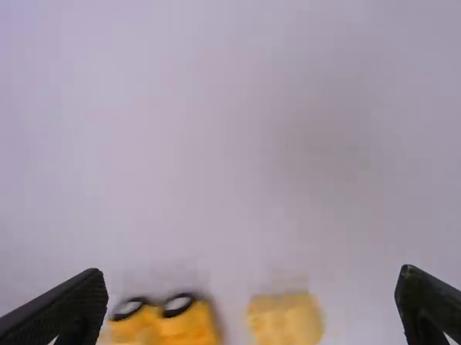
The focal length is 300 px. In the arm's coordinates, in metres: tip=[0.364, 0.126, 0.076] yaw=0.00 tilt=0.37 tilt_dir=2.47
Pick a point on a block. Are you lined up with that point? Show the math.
Block: pixel (286, 323)
Where the gripper would land: (301, 190)
Error right in the image ≈ -0.005 m
Error up in the image ≈ -0.089 m
Image right, in the arm's axes = (cos(yaw), sin(yaw)) = (cos(0.00), sin(0.00)) = (1.000, 0.000)
Image up, in the arm's axes = (-sin(yaw), cos(yaw)) = (0.000, 1.000)
Move = error right × image right + error up × image up = -0.005 × (1.000, 0.000) + (-0.089) × (0.000, 1.000) = (-0.005, -0.089) m
New position = tip + move = (0.364, 0.126) + (-0.005, -0.089) = (0.359, 0.037) m
Length of the move = √((-0.005)² + (-0.089)²) = 0.089 m
Lined up (within 0.02 m)? 0.089 ≥ 0.02, so no
